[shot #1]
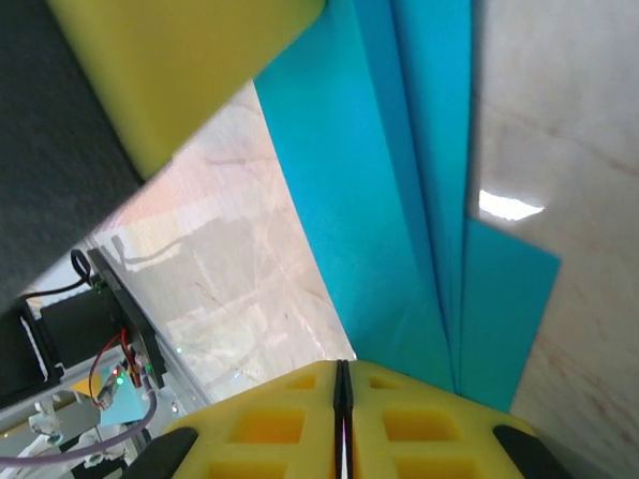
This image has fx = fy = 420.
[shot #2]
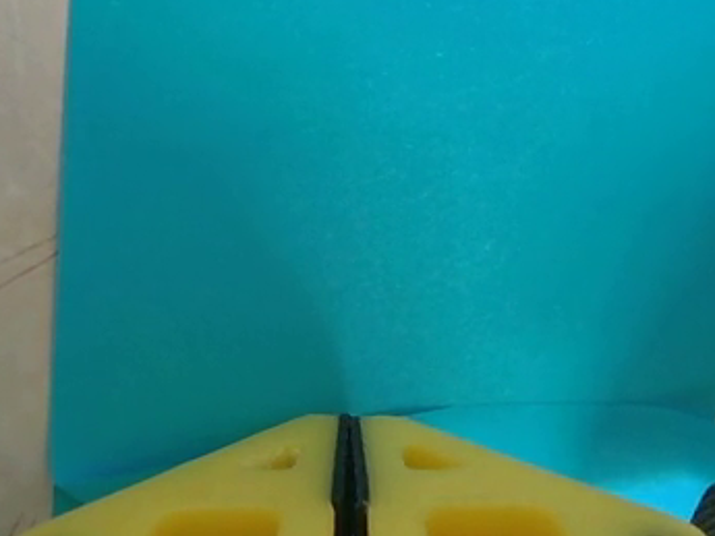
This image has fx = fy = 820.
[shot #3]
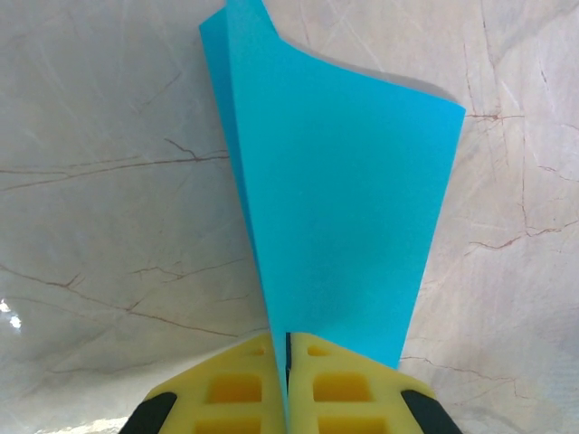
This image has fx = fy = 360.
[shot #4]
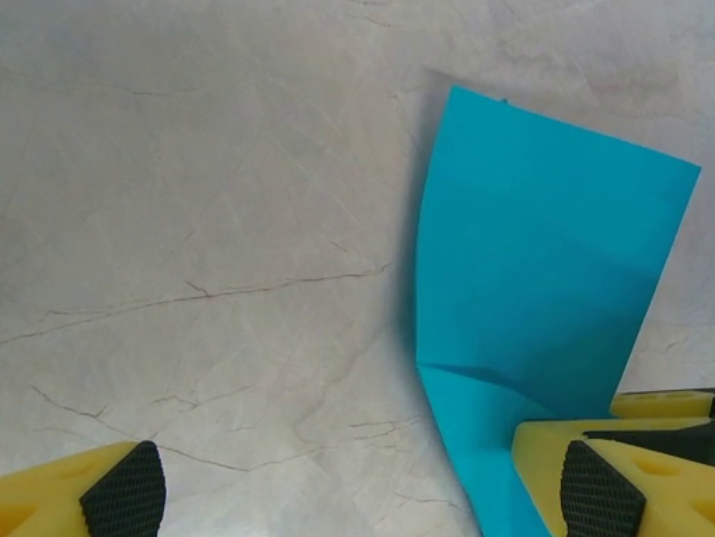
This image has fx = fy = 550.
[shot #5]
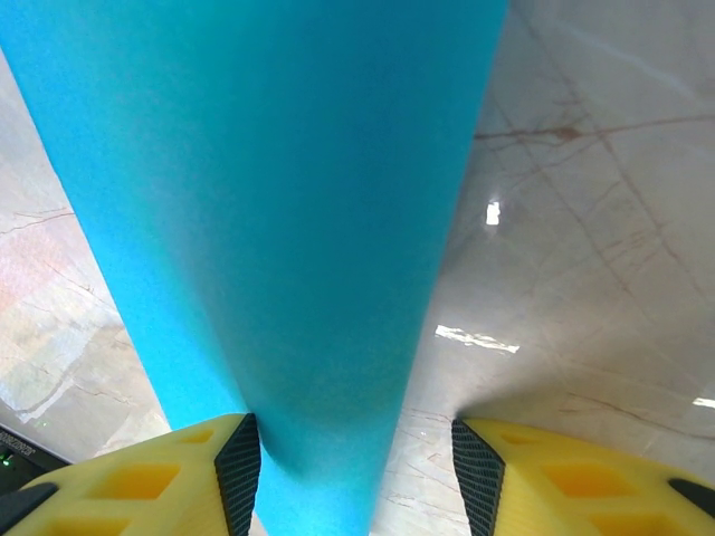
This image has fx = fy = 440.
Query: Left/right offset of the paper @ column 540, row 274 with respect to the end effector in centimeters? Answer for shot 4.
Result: right by 6.8
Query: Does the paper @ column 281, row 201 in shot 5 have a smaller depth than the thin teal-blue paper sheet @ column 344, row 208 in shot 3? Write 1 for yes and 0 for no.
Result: 1
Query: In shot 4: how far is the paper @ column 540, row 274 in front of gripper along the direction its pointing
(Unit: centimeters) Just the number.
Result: 11.3
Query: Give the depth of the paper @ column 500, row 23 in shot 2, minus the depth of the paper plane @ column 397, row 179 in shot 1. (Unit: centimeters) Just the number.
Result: 2.8
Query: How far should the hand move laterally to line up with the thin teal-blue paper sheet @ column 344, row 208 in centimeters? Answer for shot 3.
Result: right by 1.6
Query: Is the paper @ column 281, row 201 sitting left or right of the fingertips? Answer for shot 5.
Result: left
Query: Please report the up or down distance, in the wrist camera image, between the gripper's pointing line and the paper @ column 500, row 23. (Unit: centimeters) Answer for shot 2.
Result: up by 4.5
